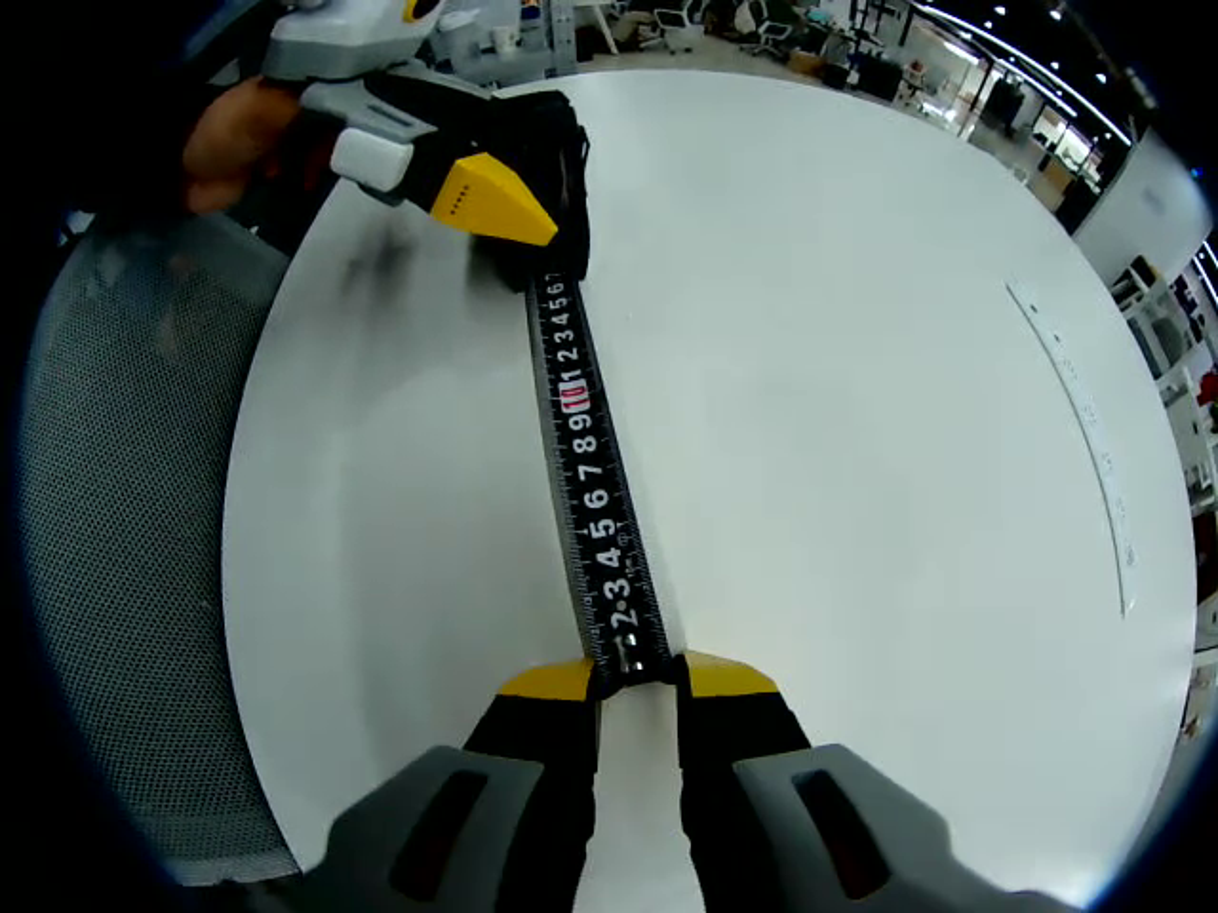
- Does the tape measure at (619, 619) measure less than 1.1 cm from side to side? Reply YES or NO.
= NO
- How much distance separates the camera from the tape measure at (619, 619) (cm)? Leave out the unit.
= 11.7
